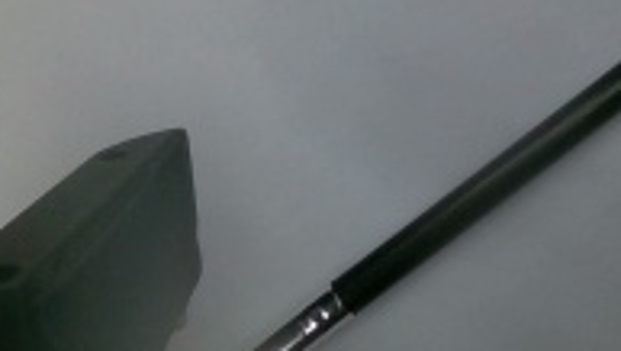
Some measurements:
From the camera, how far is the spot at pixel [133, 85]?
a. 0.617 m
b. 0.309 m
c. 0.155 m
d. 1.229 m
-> c. 0.155 m
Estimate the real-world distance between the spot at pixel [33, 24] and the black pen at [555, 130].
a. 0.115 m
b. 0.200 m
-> a. 0.115 m
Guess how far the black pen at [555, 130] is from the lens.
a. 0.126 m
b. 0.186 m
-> a. 0.126 m
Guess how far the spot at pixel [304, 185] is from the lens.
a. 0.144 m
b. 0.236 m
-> a. 0.144 m
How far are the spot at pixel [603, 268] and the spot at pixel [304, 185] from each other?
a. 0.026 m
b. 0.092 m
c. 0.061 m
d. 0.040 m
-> c. 0.061 m
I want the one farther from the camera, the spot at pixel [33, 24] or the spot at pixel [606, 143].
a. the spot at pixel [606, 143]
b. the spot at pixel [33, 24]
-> b. the spot at pixel [33, 24]
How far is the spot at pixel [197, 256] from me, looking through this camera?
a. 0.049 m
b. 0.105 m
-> b. 0.105 m
